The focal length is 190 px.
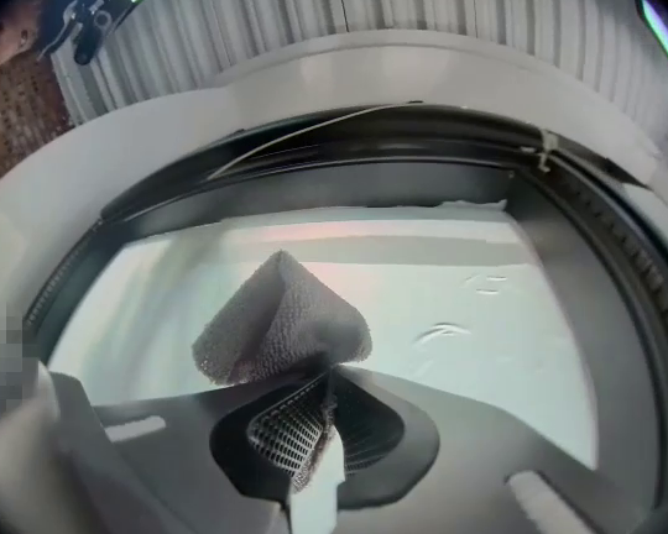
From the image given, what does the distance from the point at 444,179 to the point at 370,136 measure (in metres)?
0.098

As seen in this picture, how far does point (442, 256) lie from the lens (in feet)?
0.543

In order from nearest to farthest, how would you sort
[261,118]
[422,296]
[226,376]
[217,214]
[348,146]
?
[226,376] → [422,296] → [348,146] → [217,214] → [261,118]

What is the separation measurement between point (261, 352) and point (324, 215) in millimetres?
183

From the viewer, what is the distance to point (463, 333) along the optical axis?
11.5 centimetres

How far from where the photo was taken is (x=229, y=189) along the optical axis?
222 millimetres

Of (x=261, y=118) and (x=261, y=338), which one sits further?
(x=261, y=118)

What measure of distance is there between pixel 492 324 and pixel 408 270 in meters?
0.083

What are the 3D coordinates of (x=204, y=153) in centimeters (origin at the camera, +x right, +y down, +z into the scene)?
(-17.4, -15.5, 20.4)

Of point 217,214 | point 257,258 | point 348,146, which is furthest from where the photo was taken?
point 217,214

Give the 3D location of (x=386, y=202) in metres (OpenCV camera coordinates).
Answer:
(0.066, -0.082, 0.225)

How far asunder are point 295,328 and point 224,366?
4.5cm

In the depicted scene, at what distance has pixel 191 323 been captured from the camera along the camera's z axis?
0.499 feet

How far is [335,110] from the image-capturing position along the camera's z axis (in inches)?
6.83

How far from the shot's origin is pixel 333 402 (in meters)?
0.090

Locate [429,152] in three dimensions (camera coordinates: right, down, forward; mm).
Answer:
(91, -111, 154)

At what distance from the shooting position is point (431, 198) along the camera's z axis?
21.0 centimetres

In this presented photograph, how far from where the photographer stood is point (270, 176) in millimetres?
204

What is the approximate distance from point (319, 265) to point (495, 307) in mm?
160

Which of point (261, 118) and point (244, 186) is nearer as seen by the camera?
point (244, 186)

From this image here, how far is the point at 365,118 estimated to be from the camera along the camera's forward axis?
156mm

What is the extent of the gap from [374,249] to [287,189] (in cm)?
13.1

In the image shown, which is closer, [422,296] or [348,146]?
[422,296]
